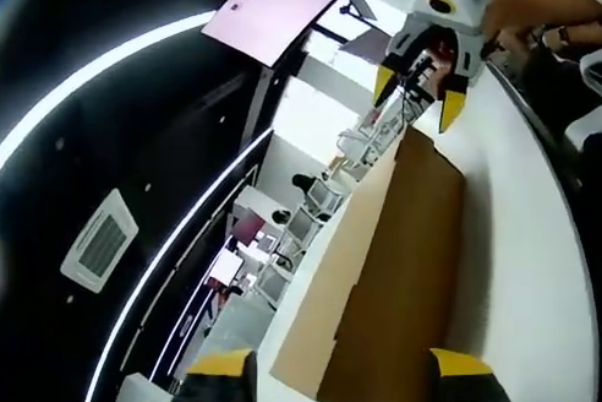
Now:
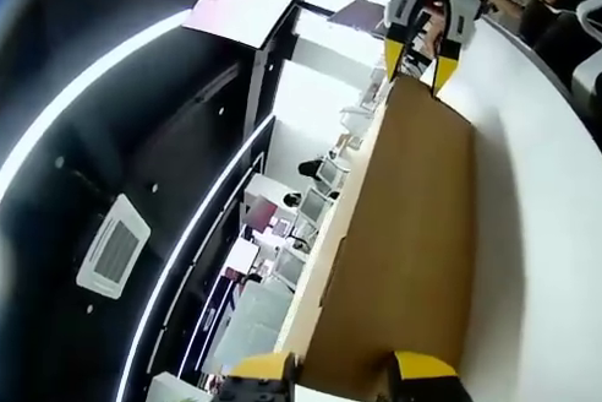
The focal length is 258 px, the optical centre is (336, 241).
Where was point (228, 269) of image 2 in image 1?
[210, 278]
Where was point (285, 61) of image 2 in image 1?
[291, 77]
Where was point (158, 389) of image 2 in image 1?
[130, 389]
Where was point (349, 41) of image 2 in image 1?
[355, 65]
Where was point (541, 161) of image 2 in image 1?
[518, 215]
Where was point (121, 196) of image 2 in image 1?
[115, 191]
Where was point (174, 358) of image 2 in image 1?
[148, 360]
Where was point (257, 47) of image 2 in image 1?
[269, 64]
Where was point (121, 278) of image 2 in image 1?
[104, 273]
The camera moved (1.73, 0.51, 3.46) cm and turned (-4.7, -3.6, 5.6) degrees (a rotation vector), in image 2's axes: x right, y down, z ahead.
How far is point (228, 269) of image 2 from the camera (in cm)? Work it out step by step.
Match in image 1: (210, 278)
Lens distortion: too large to triangulate
Depth: about 346.5 cm
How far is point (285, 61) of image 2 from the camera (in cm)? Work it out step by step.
Match in image 1: (291, 77)
Lens distortion: too large to triangulate
Depth: about 438.2 cm
